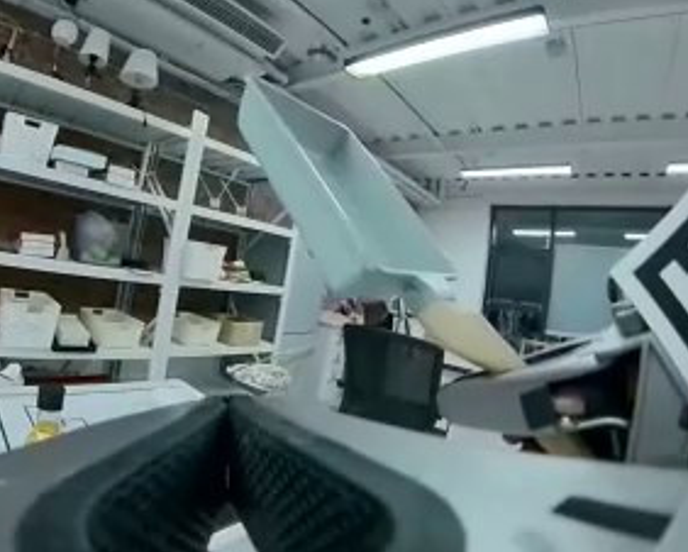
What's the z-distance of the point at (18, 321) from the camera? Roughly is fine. around 1.2 metres
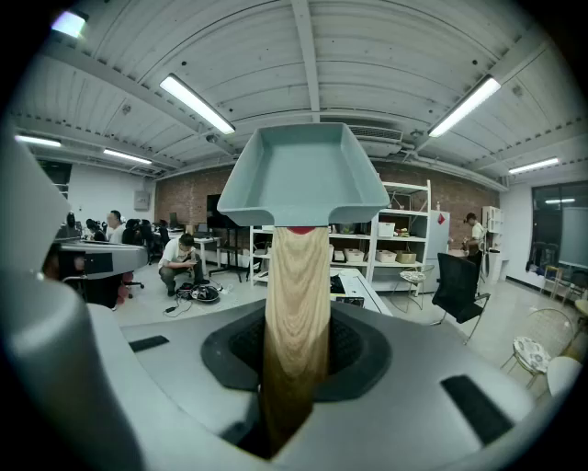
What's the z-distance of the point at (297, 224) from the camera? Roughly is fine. around 0.1 metres
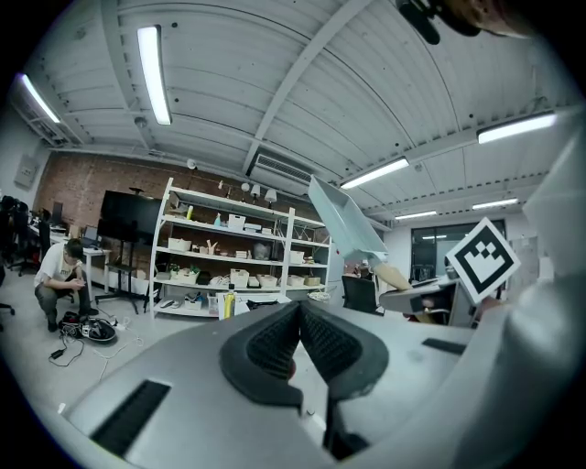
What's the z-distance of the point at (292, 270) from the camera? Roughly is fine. around 3.0 metres
